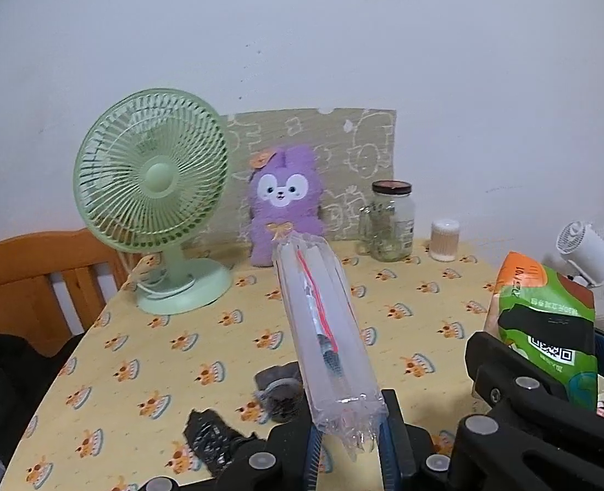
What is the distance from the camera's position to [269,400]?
281 millimetres

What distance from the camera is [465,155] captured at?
665mm

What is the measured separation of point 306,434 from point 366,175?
2.125 feet

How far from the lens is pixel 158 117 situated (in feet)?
1.244

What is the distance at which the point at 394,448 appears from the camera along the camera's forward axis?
0.068m

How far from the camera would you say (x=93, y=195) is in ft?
1.204

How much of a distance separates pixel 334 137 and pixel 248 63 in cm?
23.3

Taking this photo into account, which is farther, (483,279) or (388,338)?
(483,279)

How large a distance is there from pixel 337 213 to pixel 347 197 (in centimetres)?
3.9

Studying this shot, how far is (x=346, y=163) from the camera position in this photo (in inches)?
26.52

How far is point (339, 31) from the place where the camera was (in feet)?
1.885

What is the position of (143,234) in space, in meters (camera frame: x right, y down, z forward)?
(-0.208, -0.022, 0.411)

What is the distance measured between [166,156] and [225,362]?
26.3cm

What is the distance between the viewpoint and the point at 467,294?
48.3 centimetres

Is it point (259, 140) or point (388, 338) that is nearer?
point (388, 338)

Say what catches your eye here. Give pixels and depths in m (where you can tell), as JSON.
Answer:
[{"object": "clear air-cushion sleeve", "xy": [322, 331]}, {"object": "table", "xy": [133, 364], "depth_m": 0.381}]

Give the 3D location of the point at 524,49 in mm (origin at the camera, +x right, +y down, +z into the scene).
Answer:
(475, -489, 562)

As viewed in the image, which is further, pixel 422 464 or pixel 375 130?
pixel 375 130
